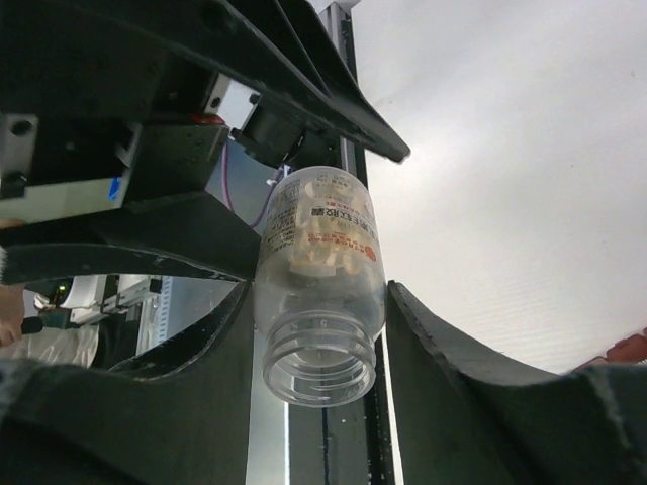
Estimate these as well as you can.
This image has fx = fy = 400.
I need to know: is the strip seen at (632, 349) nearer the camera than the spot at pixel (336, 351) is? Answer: nope
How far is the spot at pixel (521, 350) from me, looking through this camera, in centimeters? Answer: 34.9 cm
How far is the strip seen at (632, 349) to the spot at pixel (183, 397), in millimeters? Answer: 329 mm
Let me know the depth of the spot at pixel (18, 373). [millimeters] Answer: 34 mm
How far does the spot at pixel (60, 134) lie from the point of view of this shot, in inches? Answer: 5.4 in
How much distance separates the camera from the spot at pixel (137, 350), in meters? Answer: 0.835 m
